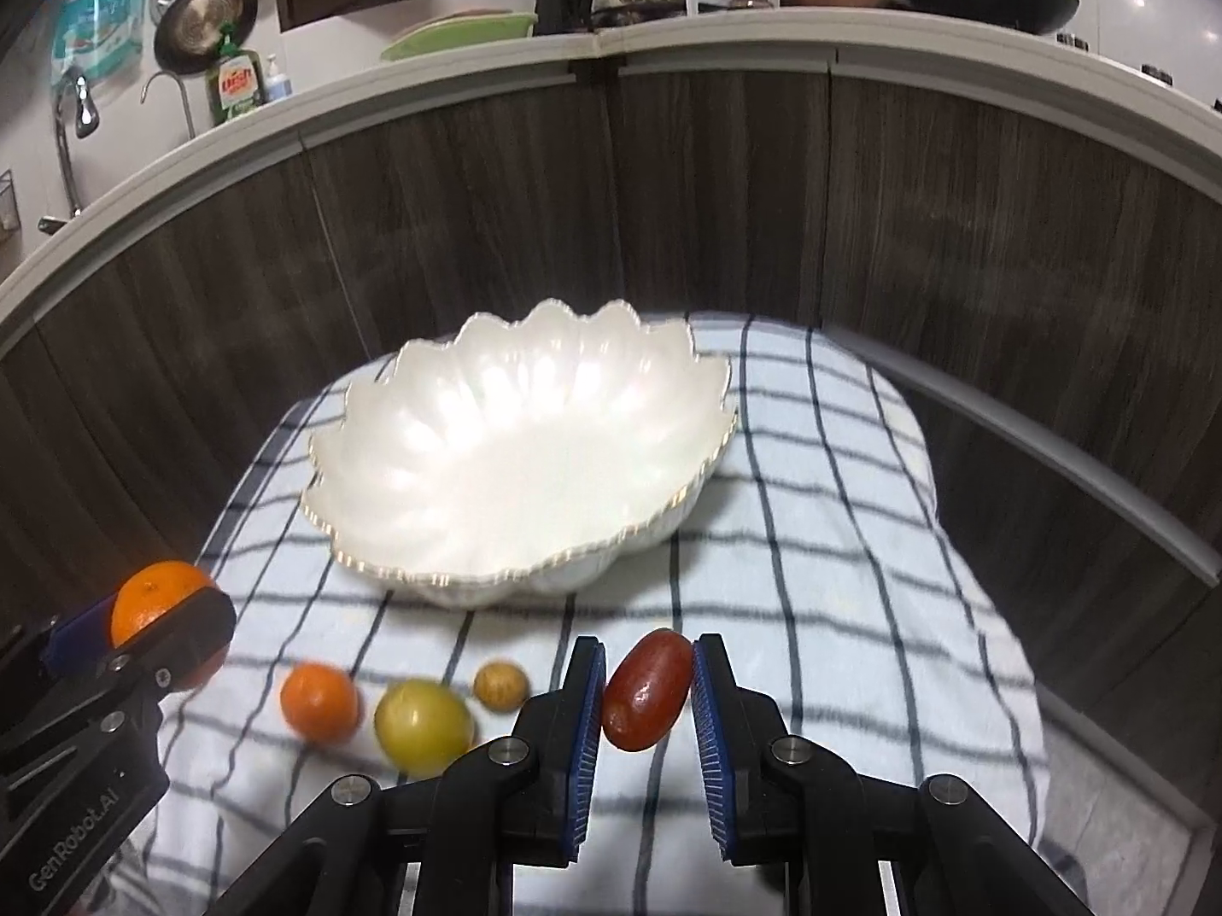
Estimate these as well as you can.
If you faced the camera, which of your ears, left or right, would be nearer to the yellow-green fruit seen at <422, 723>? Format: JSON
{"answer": "right"}
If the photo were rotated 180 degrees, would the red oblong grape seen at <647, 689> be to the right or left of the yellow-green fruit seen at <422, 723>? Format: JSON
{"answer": "left"}
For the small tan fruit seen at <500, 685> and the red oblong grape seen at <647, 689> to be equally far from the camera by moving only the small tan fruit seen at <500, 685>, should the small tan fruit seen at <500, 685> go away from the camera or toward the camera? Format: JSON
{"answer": "toward the camera"}
